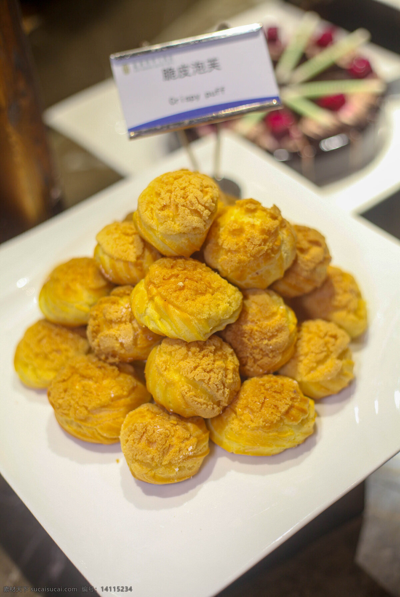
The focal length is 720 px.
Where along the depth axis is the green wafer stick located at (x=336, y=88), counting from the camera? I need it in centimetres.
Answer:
about 69.0 cm
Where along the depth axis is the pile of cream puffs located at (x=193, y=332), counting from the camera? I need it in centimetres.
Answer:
about 37.9 cm
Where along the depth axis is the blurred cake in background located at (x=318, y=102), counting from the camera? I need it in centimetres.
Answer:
about 66.9 cm
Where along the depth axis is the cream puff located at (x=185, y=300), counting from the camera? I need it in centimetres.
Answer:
about 37.5 cm
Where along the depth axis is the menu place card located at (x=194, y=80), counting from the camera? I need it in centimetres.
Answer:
about 45.2 cm
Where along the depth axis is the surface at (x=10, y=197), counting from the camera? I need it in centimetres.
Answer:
about 63.5 cm
